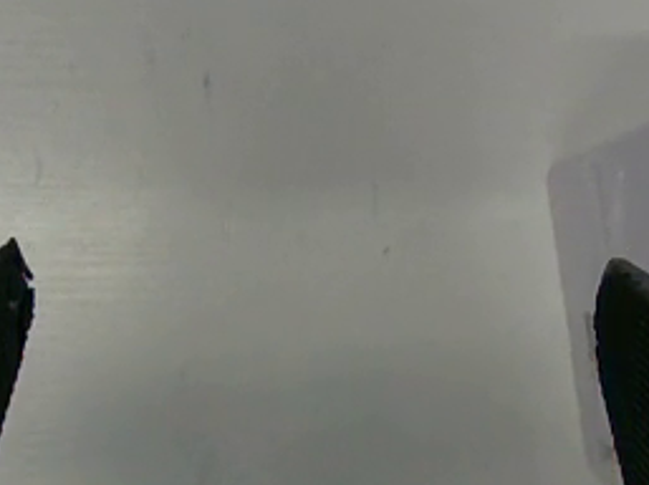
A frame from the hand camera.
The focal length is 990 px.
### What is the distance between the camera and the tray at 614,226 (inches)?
15.1

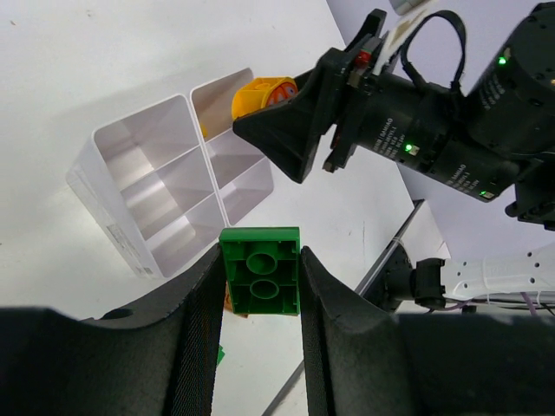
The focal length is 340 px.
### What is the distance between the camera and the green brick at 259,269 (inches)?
5.7

